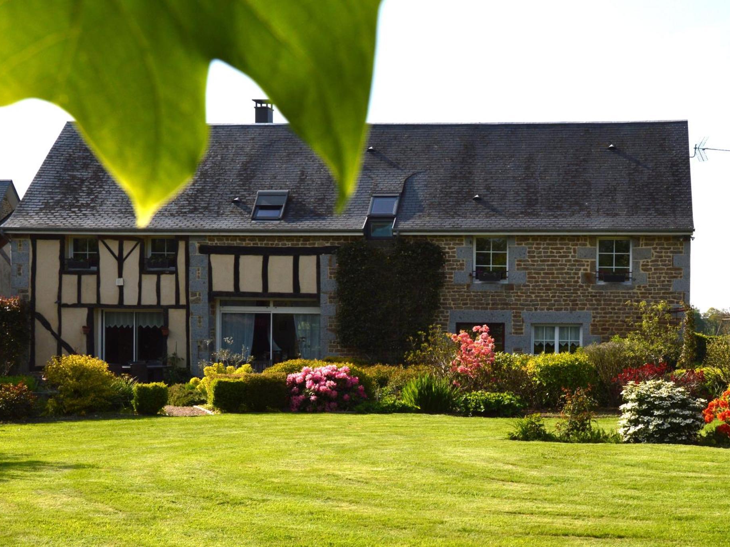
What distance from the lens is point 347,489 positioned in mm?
7992

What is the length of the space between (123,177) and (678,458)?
1006 centimetres

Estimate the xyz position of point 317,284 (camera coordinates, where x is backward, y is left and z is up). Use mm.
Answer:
(-18861, 1055, -238)

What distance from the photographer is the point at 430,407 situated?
13.7 m

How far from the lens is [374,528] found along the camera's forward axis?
667 cm

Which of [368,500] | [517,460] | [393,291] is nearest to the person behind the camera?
[368,500]

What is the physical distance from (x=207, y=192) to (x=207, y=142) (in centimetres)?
2023

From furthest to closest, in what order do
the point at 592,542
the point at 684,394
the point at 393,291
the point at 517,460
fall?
the point at 393,291, the point at 684,394, the point at 517,460, the point at 592,542

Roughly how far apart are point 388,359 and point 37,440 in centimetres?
880

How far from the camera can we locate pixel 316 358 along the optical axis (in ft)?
62.3

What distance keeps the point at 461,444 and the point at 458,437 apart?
0.53 metres

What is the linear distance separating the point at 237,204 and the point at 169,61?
19.2 metres

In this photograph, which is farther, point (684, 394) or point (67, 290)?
point (67, 290)

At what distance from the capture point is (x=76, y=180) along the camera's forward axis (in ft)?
52.9

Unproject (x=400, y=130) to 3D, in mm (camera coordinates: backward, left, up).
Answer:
(-20349, -859, 3459)

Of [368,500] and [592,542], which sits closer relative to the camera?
[592,542]

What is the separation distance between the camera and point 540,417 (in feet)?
37.9

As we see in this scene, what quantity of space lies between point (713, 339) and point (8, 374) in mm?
15280

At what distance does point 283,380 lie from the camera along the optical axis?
14256mm

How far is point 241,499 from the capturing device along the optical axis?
7599 millimetres

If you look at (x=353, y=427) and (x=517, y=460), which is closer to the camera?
(x=517, y=460)

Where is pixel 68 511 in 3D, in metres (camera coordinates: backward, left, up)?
(-7.19, 2.53, -2.03)

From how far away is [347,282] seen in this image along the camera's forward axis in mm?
18523
